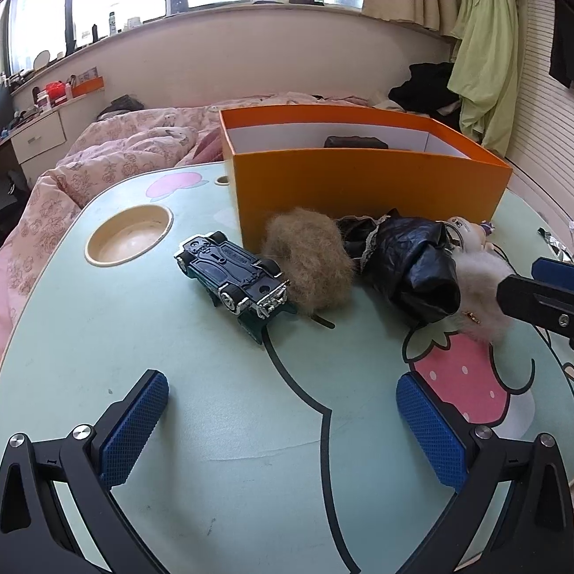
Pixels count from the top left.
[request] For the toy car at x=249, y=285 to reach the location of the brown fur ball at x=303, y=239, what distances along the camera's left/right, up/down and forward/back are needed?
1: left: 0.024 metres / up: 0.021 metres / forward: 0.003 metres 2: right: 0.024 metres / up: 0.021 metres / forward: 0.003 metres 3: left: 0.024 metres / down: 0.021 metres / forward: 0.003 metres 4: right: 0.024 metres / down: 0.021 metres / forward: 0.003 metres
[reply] 2: right: 0.024 metres / up: 0.021 metres / forward: 0.003 metres
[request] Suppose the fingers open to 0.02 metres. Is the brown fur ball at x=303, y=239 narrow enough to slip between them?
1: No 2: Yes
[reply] 1: No
